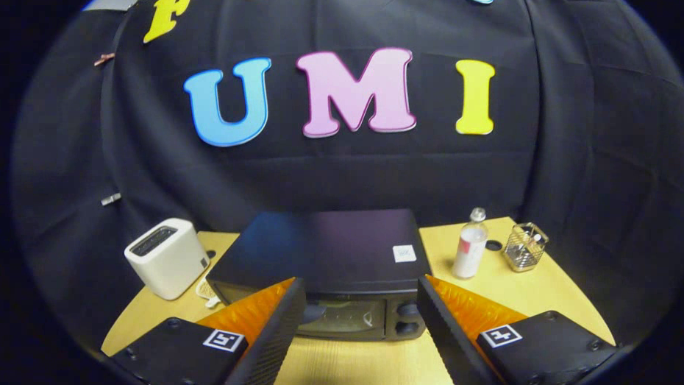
Operator: When you look at this photo, can you tell me which of the two, the small square black-and-white marker at (223, 340) or the white two-slot toaster at (168, 257), is positioned farther away from the camera that took it?
Robot: white two-slot toaster
Operator: Could you check if the small white sticker at (404, 253) is closer to the camera than 50cm? Write 1 for yes and 0 for no.
Robot: 1
Operator: which of the black toaster oven at (329, 264) and pixel (539, 84) does the camera see from farther away
Robot: pixel (539, 84)
Operator: Can you estimate how far the small square black-and-white marker at (223, 340) is from the white two-slot toaster at (168, 257), in cm? Number only.
Robot: 52.4
Operator: How far is pixel (394, 188) from me, looking through this camera, in cm? Number only.
Robot: 85.1
